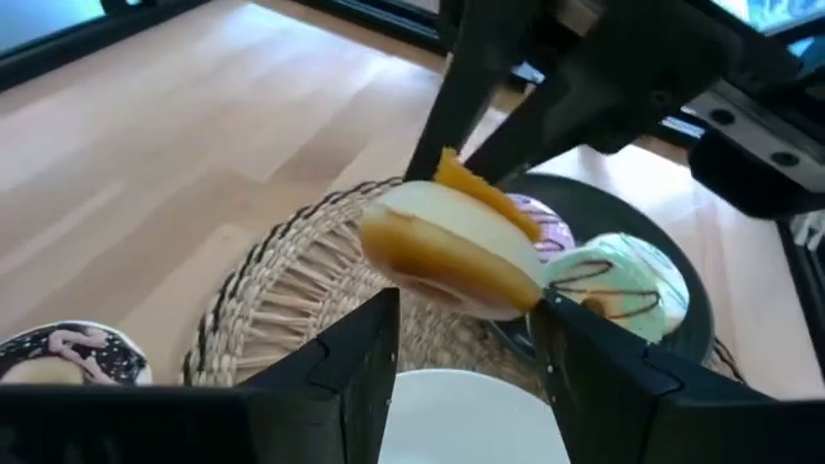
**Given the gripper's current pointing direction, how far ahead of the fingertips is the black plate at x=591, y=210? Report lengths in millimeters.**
257 mm along the approach axis.

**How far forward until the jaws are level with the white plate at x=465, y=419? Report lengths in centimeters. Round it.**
Something like 9 cm.

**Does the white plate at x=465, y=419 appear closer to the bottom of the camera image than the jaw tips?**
Yep.

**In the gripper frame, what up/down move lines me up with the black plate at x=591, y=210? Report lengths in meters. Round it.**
The gripper should go 0.05 m down.

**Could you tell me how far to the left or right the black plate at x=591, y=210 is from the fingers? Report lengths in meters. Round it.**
0.14 m right, approximately.

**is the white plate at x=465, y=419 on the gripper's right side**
Yep

